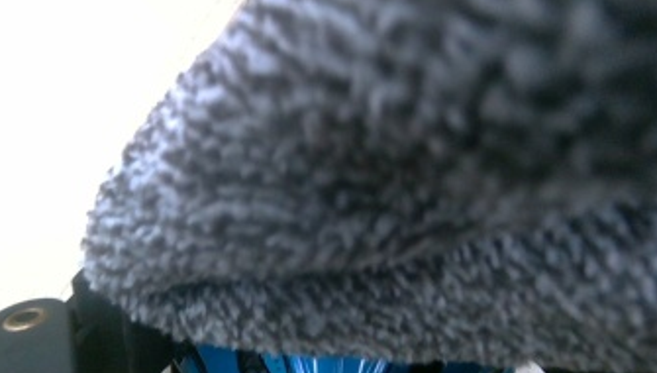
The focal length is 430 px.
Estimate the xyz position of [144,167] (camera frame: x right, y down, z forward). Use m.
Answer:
(-0.023, -0.002, 0.052)

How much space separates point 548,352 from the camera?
0.179 feet

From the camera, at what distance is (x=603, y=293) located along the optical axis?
48 millimetres

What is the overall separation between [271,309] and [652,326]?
0.043 metres

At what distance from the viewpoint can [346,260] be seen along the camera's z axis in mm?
52

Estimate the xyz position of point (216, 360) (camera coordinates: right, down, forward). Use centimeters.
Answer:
(-2.4, 3.7, 8.8)

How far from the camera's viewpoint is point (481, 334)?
0.055 meters

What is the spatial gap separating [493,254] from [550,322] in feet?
0.035

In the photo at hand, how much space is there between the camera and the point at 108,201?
5.5cm

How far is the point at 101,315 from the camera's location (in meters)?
0.073

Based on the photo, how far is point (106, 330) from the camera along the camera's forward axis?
7.4 centimetres

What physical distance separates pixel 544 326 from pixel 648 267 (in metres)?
0.013

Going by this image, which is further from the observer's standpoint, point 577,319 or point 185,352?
point 185,352

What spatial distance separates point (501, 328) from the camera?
0.054 m

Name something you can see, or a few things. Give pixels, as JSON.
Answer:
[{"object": "cloth", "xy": [432, 177]}]
